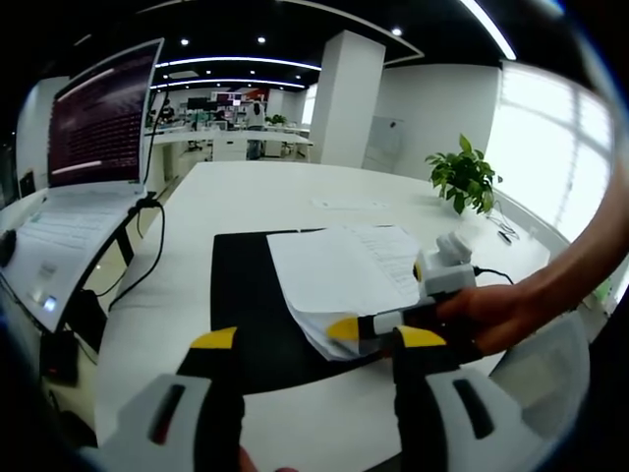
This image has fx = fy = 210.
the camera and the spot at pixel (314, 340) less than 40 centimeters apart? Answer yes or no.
yes

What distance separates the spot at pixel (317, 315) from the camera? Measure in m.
Maybe 0.273 meters.

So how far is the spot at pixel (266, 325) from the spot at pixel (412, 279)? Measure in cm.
That's roughly 27.4 centimeters.

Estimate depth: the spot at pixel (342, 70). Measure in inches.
Close to 85.5 inches.

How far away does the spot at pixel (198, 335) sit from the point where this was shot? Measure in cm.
Roughly 20.9 centimeters from the viewpoint.

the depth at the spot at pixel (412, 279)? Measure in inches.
Roughly 14.2 inches.

